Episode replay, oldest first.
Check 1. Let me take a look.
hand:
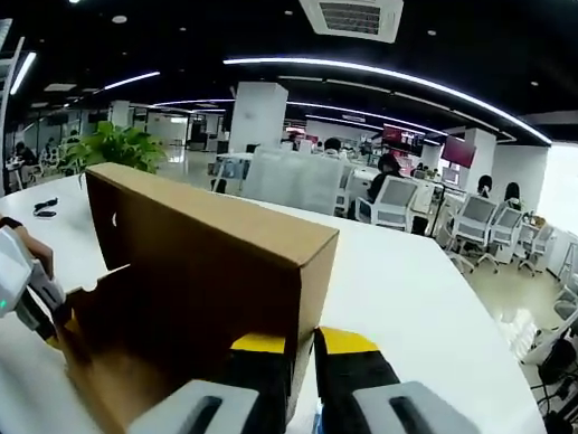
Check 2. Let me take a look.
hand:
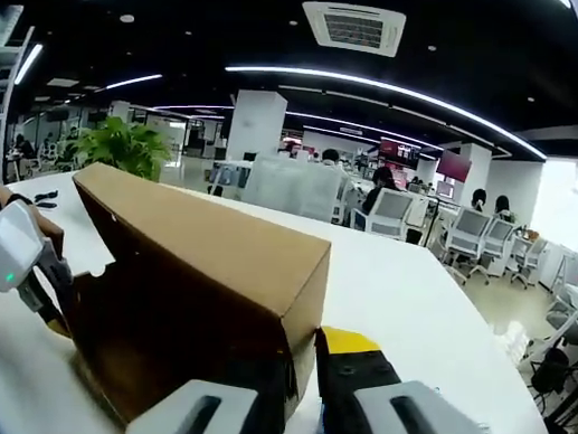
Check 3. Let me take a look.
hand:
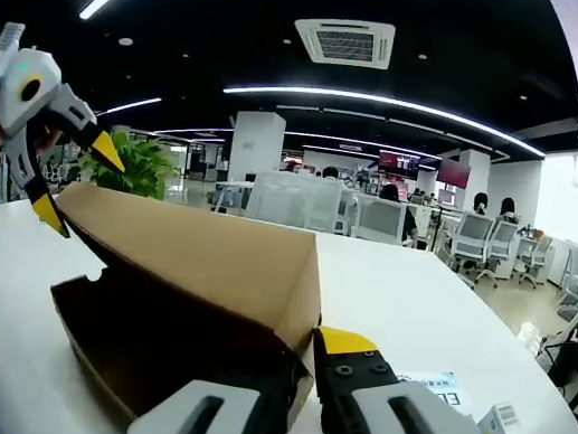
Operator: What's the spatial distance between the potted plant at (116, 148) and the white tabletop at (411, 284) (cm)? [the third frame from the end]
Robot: 92 cm.
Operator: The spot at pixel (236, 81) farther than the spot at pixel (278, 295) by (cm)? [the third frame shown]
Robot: 351 cm.
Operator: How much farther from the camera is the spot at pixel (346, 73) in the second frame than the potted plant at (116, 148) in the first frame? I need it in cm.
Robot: 273 cm.
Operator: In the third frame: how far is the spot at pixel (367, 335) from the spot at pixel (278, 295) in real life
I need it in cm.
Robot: 35 cm.
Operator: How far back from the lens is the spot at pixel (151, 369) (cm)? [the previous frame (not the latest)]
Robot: 19 cm.
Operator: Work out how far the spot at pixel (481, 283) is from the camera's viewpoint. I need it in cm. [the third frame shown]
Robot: 246 cm.
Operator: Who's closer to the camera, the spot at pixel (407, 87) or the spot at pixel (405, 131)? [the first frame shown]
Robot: The spot at pixel (405, 131).
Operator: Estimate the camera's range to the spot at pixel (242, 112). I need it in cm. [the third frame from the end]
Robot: 532 cm.
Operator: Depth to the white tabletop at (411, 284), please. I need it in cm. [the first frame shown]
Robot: 53 cm.
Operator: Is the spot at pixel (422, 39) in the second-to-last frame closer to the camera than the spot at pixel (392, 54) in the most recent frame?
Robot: Yes.
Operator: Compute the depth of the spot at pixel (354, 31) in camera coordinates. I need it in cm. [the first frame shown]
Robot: 200 cm.
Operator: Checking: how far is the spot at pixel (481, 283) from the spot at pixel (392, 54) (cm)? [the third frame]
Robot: 330 cm.
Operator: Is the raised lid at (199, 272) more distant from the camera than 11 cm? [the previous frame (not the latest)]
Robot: No.
